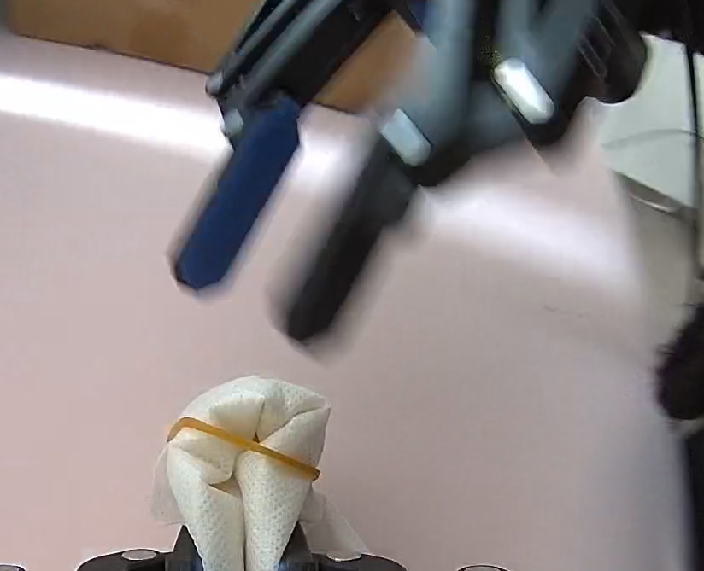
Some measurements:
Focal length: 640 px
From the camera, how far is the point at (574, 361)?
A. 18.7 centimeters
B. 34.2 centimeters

B

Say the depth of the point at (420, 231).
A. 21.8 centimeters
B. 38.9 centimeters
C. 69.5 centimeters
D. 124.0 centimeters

B

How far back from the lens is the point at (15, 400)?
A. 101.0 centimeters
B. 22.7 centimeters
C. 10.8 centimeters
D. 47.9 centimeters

B

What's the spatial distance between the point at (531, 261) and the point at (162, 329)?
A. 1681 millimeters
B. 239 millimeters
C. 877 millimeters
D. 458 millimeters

B

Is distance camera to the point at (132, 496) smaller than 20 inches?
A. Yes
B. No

A

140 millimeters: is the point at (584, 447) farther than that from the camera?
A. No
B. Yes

B

